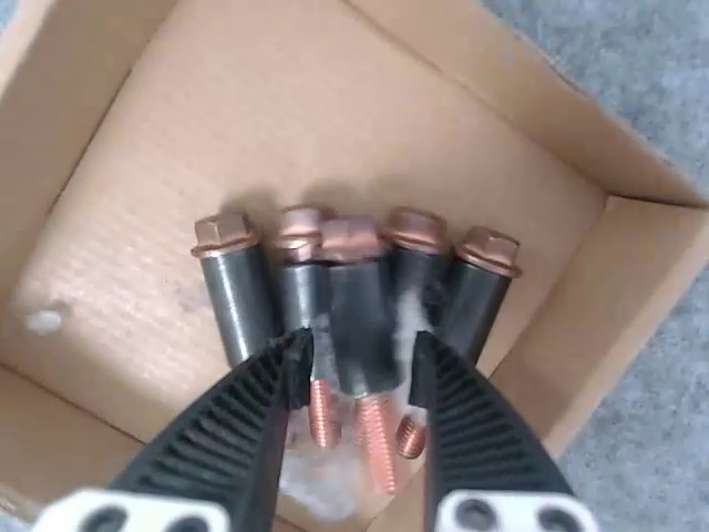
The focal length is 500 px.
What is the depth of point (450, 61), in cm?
14.6
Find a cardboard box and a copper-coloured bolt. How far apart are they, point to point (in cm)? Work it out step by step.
Cardboard box: at (153, 113), depth ≈ 14.9 cm
Copper-coloured bolt: at (485, 248), depth ≈ 15.4 cm
Gap across the image ≈ 10.8 cm
Depth gap = 15.4 − 14.9 = 0.5 cm
Distance = √(gap across the image² + depth gap²) = √(10.8² + 0.5²) = 10.8 cm
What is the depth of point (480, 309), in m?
0.156
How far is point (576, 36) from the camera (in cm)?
16.4
